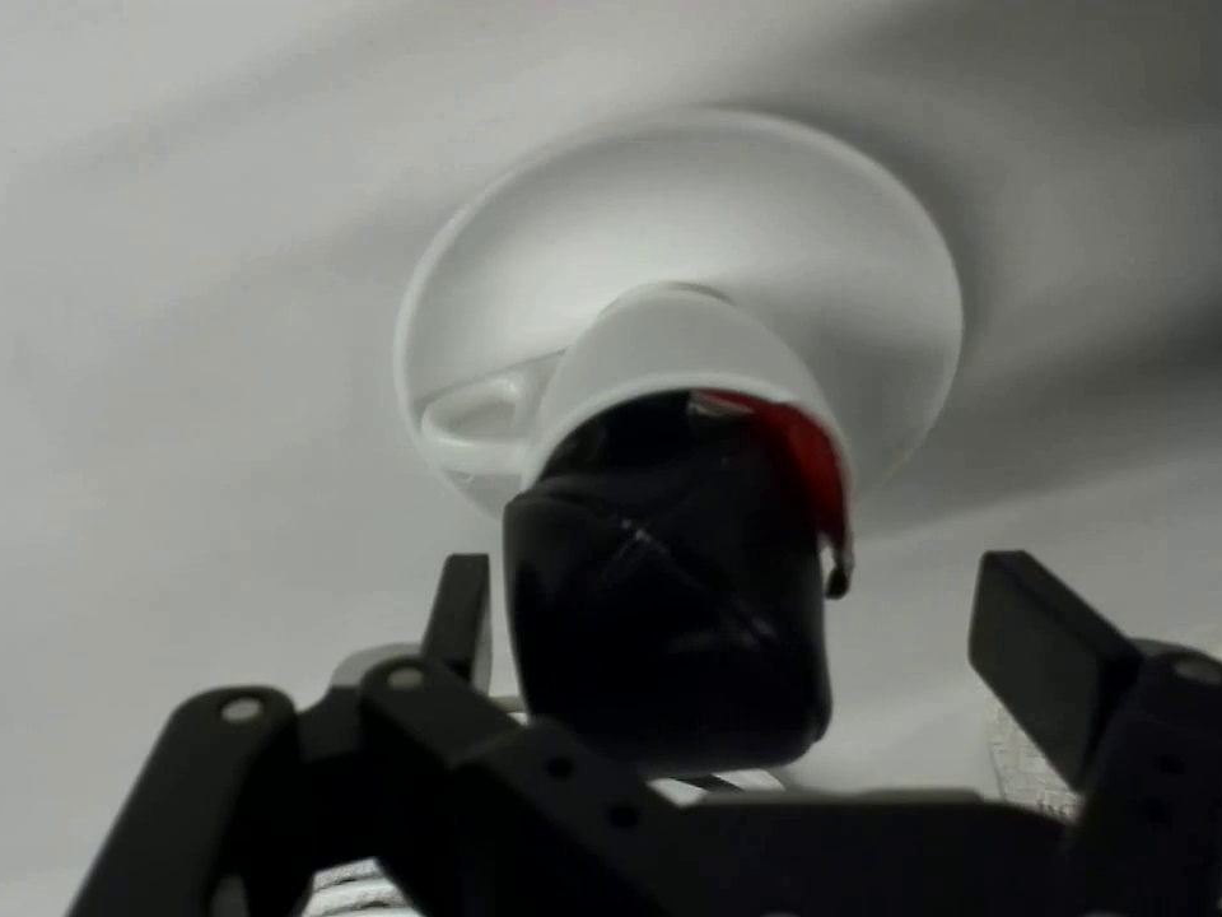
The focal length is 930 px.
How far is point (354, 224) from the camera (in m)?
0.195
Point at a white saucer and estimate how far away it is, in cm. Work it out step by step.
Position in the image: (728, 201)
Opposite edges: (425, 253), (963, 327)
Apparent size = sqrt((963 - 425)^2 + (327 - 253)^2) = 543 px
Real size ≈ 11.1 cm
Distance = focal length * real size / apparent size = 930 * 11.1 / 543 = 19.0 cm
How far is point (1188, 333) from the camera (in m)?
0.215
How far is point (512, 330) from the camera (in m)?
0.197
